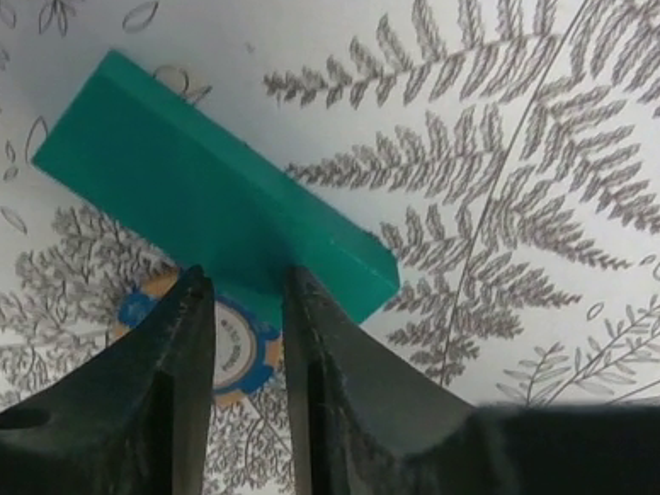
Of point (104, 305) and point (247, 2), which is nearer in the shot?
point (247, 2)

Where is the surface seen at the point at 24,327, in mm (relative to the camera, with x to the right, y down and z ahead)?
(-75, 20, 174)

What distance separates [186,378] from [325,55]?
0.075 metres

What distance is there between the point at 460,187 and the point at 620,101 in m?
0.035

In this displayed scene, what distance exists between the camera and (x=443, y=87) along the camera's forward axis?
0.475 feet

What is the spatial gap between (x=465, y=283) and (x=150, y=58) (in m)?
0.085

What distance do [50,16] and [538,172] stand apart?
10.3 centimetres

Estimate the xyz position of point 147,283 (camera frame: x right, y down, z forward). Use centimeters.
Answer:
(-4.2, 0.8, 16.6)

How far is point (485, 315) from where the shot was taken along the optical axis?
0.176 metres

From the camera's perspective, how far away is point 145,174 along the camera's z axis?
0.455ft

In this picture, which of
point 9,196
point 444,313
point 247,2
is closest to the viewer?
point 247,2

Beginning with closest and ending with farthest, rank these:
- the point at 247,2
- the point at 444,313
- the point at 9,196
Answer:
the point at 247,2, the point at 9,196, the point at 444,313

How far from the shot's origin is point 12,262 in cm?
16.4

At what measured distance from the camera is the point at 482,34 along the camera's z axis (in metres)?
0.139

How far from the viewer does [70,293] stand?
169 millimetres

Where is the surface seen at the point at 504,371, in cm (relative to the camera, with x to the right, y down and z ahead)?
(4.1, 3.0, 18.5)

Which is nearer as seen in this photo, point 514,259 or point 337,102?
point 337,102

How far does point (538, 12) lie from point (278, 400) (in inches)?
4.32

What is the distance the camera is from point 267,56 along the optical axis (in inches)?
5.51

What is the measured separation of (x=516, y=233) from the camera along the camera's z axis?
0.538 feet

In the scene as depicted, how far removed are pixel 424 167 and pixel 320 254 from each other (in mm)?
28

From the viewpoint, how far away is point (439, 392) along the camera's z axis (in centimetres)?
8.6

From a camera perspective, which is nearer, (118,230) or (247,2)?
(247,2)
